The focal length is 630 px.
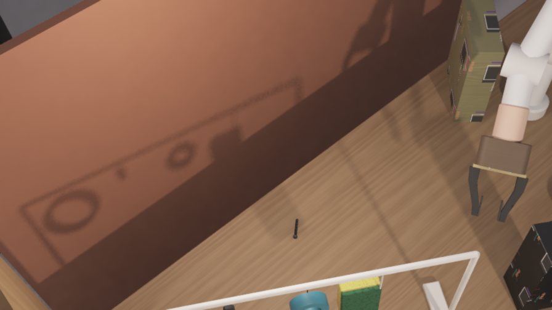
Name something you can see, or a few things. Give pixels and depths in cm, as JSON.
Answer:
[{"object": "sponge", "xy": [359, 294], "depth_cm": 94.4}, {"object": "box", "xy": [474, 59], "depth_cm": 123.8}]

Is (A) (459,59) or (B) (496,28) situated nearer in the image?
(B) (496,28)

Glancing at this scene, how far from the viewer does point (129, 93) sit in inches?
46.22

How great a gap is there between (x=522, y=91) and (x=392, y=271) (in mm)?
392

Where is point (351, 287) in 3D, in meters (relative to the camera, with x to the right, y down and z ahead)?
(0.113, 0.198, 0.943)

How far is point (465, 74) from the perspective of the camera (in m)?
1.28

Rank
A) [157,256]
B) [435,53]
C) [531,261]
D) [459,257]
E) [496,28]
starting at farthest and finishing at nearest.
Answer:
[435,53]
[157,256]
[496,28]
[531,261]
[459,257]

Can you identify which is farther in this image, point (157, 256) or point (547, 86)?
point (157, 256)

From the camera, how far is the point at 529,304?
110.8cm

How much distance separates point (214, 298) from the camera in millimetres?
1186

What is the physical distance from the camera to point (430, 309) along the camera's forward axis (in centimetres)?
115.0

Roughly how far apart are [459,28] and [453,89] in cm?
13.6

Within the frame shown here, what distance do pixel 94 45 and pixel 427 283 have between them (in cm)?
72.8

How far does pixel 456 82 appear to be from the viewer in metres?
1.37

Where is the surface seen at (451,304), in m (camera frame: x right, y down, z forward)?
(0.292, 0.249, 1.049)

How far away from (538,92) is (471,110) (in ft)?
0.46

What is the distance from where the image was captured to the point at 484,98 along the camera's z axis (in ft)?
4.36

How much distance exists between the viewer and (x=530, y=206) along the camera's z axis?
4.148ft
